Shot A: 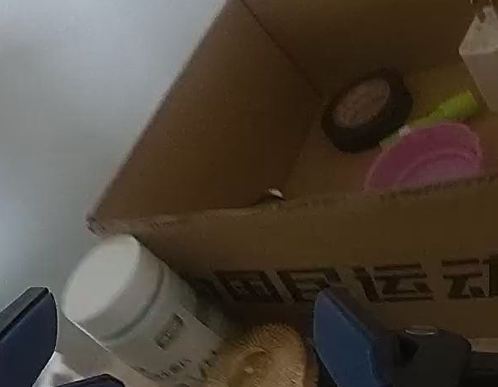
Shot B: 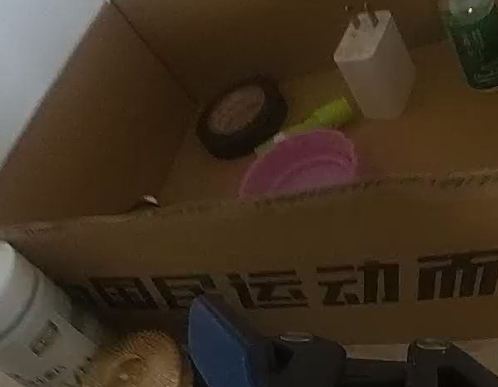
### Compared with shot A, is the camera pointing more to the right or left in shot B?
Right

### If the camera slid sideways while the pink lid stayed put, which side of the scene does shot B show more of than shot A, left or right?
Right

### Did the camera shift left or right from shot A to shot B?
Right

